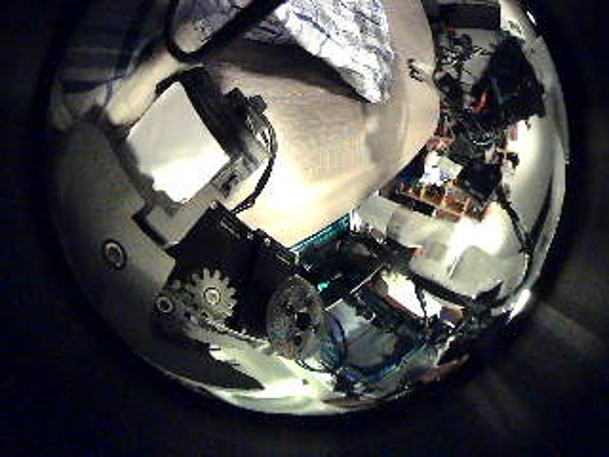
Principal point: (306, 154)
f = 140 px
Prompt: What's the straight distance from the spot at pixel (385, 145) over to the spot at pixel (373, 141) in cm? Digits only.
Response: 5.0

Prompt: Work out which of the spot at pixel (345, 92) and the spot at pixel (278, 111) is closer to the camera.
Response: spot at pixel (278, 111)

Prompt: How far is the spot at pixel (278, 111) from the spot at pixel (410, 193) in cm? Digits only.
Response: 273.5

